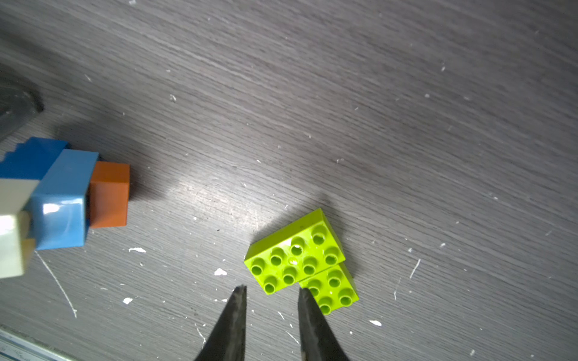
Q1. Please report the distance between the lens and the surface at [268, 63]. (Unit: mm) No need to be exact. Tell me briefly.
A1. Around 122mm.

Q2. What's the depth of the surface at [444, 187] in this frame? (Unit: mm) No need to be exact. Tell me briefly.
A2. About 131mm.

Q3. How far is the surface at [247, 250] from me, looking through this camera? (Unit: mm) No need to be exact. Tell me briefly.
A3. Close to 162mm.

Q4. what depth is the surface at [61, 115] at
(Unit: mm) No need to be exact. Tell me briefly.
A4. About 147mm from the camera.

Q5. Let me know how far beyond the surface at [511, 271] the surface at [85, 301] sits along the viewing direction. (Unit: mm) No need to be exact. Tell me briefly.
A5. 60mm more distance.

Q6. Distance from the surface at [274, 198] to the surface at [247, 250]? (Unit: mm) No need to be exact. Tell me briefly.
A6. Around 48mm, point to point.

